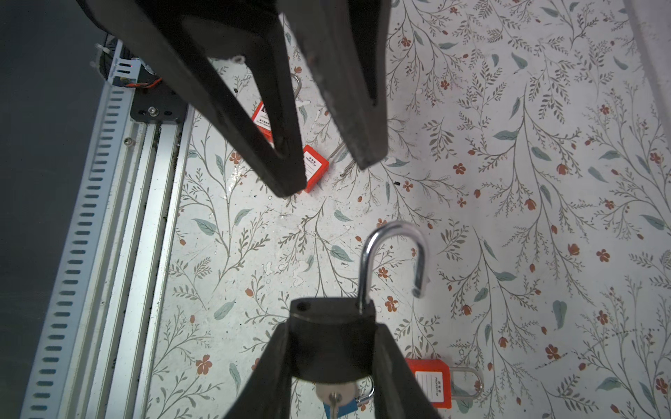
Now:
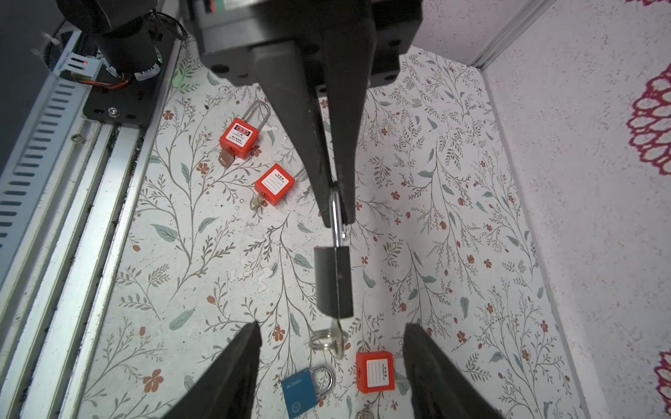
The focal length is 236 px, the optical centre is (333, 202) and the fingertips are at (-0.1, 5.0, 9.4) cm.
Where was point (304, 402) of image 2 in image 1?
[343, 406]
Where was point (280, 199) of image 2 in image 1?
[313, 184]
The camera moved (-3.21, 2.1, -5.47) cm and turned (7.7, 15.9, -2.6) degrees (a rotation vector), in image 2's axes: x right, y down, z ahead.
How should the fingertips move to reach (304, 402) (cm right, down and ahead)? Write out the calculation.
Match in image 1: (343, 406)
Lens distortion: small
With the camera's turn undone = (343, 406) rotated by (-7.7, -15.9, 2.6) degrees = (261, 477)
Parallax in y = 477 - 402 = 75 px
Pixels from centre = 477 - 202 = 275 px
Depth = (focal length * move down - pixels from centre * move ahead) / parallax = (236 * 2.1 - 275 * (-5.47)) / 75 = (495.6 - (-1504.25)) / 75 = 1999.85 / 75 = 26.7 cm
Right of the camera: about -3.3 cm
Down from the camera: about 21.3 cm
Offset = (right, down, depth) - fingertips = (-3.3, 21.3, 26.7) - (-0.1, 5.0, 9.4) = (-3.2, 16.3, 17.3) cm
Between the fingers? no
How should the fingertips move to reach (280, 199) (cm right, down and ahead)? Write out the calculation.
Match in image 1: (313, 184)
Lens distortion: small
With the camera's turn undone = (313, 184) rotated by (-7.7, -15.9, 2.6) degrees = (244, 213)
Parallax in x = 244 - 280 = -36 px
Pixels from centre = 244 - 333 = -89 px
Depth = (focal length * move right - pixels from centre * move ahead) / parallax = (236 * (-3.21) - (-89) * (-5.47)) / (-36) = (-757.56 - 486.83) / (-36) = -1244.39 / (-36) = 34.6 cm
Right of the camera = (x - centre x) * depth / focal length = (280 - 333) * 34.6 / 236 = -7.8 cm
Down from the camera = (y - centre y) * depth / focal length = (199 - 202) * 34.6 / 236 = -0.4 cm
Offset = (right, down, depth) - fingertips = (-7.8, -0.4, 34.6) - (-0.1, 5.0, 9.4) = (-7.7, -5.4, 25.2) cm
Between the fingers? no
